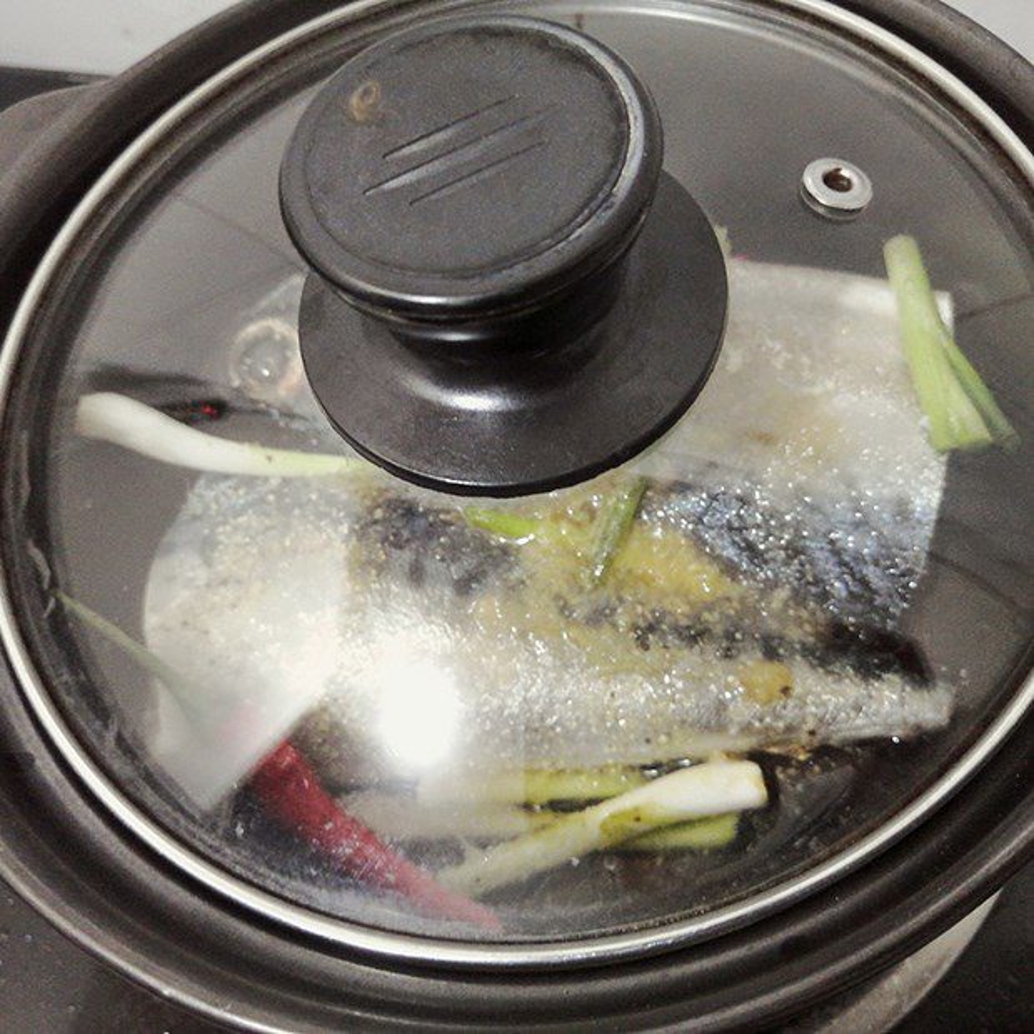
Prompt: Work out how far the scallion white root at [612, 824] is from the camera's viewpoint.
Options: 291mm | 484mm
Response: 291mm

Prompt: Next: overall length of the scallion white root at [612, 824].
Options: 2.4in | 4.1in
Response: 2.4in

